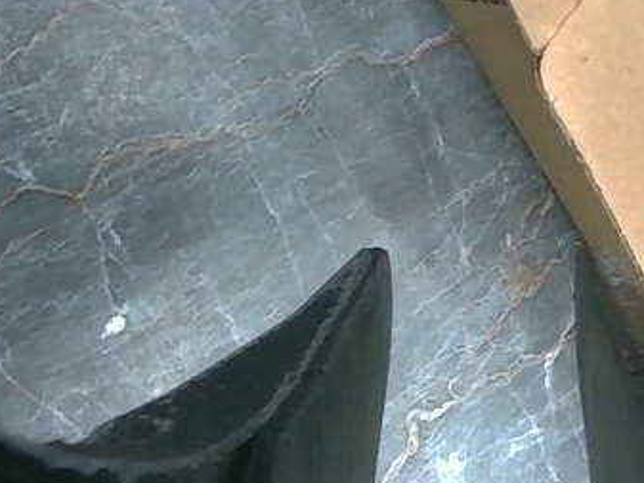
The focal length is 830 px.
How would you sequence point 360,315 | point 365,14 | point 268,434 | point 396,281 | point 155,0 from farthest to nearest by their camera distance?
point 396,281 → point 365,14 → point 155,0 → point 360,315 → point 268,434

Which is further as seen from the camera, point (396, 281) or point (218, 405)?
point (396, 281)

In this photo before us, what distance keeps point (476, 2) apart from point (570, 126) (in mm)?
44

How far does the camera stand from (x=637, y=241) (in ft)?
0.533

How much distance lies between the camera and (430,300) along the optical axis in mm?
204

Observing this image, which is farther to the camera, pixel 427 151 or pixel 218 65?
pixel 427 151

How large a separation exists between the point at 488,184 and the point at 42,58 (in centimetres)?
10.7

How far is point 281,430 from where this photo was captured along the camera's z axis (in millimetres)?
77

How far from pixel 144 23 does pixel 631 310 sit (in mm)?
100

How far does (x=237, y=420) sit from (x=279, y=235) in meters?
0.099

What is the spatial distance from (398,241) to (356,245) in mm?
12

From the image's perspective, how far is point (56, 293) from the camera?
159 millimetres

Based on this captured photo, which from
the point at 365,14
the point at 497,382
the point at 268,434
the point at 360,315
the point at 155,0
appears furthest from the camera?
the point at 497,382

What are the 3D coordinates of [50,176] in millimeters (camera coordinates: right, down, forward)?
(-45, -12, 153)

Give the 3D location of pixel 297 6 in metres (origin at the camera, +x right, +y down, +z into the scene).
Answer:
(-0.005, -0.048, 0.169)

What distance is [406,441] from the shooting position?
0.687ft

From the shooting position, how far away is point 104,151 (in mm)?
157

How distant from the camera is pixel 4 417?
0.159 meters

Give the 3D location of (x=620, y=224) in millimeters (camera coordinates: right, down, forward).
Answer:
(59, -3, 158)

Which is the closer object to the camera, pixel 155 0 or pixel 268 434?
pixel 268 434

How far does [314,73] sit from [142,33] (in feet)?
0.118

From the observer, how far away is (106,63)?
0.153 metres

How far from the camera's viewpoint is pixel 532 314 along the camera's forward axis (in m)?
0.224
